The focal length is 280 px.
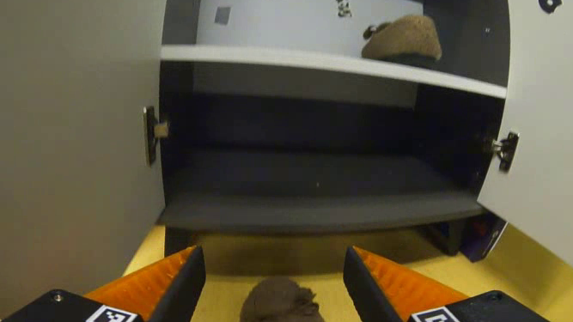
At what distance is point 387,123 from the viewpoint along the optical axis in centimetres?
56.9

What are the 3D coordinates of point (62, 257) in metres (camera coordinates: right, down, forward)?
(-0.126, 0.067, 0.109)

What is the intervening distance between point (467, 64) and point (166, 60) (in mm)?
490

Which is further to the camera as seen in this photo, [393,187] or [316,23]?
[316,23]

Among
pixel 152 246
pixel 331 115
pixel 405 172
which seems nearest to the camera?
pixel 152 246

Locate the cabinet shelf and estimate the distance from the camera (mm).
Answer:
(276, 56), 248 mm

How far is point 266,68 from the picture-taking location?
48.4cm

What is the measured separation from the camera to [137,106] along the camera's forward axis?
0.206 meters

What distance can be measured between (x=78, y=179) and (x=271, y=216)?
220mm

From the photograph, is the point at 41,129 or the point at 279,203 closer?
the point at 41,129

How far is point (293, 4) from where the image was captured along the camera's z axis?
0.462 m

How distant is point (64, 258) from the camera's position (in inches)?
4.35

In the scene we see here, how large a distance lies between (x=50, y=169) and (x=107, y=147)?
0.064 metres

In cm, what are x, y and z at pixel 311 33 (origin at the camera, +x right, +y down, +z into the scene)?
(5.3, -28.7, 49.4)

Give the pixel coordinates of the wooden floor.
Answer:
(525, 263)

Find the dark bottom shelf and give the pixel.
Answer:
(317, 193)

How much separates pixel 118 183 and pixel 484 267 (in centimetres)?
57.0

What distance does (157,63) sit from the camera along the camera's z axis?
0.234 m

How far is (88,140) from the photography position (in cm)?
13.9

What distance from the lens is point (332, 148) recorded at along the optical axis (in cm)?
58.5
